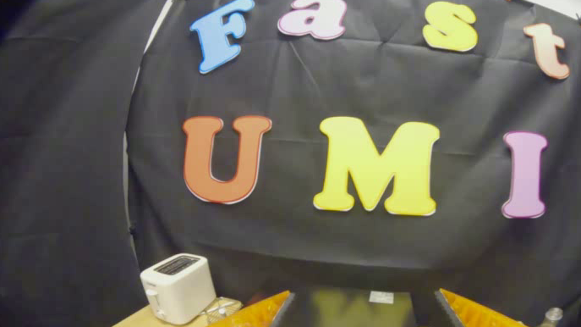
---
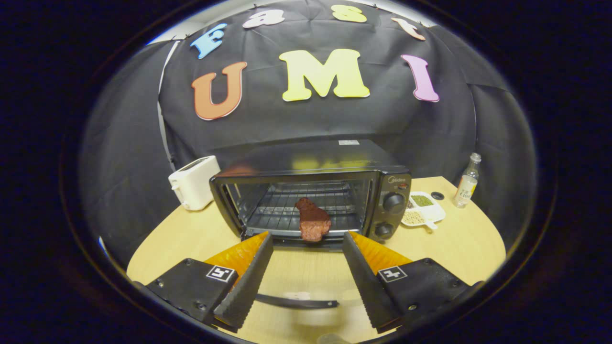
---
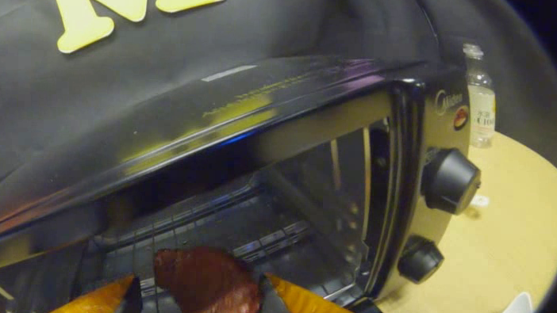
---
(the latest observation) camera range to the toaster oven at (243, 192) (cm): 29
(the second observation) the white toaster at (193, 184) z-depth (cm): 41
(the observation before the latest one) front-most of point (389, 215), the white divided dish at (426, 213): point (389, 215)
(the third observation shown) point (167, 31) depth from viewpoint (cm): 39
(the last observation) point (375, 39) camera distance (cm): 60
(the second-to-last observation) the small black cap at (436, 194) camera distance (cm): 38
